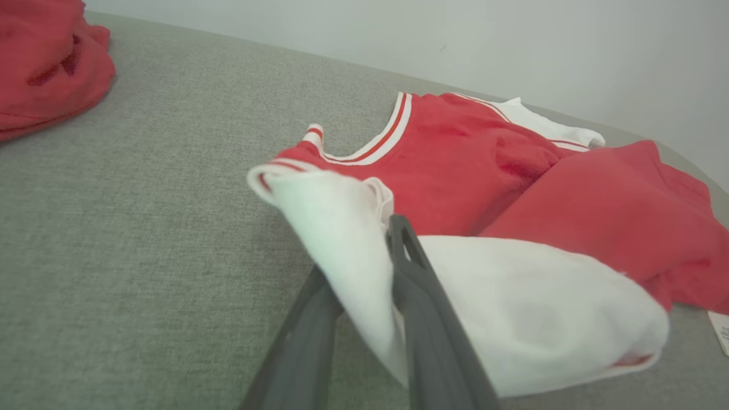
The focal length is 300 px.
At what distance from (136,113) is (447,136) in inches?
8.34

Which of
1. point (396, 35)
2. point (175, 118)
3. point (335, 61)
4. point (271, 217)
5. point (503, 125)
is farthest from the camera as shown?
point (396, 35)

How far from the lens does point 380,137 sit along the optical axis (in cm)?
22.1

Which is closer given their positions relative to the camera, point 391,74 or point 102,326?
point 102,326

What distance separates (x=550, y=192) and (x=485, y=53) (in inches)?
17.19

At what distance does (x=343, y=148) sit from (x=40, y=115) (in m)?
0.16

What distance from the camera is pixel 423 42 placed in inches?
19.77

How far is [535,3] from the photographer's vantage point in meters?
0.48

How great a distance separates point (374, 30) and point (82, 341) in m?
0.52

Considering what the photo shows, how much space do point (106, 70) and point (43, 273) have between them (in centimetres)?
13.8

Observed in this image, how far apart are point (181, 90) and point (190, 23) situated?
32.8cm

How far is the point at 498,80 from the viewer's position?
562mm

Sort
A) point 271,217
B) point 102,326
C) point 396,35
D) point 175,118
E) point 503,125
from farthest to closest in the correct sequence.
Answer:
point 396,35, point 503,125, point 175,118, point 271,217, point 102,326

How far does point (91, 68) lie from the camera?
171 millimetres

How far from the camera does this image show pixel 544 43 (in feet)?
1.72

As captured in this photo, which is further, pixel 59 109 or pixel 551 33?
pixel 551 33

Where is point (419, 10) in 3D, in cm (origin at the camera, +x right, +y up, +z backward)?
(8.6, 30.4, -46.9)

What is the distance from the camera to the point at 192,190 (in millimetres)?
152

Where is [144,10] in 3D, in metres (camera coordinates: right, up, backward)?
(-0.314, 0.279, -0.422)

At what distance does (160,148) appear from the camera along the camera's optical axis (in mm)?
165

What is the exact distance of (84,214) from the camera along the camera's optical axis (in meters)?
0.13

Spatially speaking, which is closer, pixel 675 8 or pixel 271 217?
pixel 271 217

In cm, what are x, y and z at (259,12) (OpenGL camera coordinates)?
(-15.5, 28.5, -44.5)
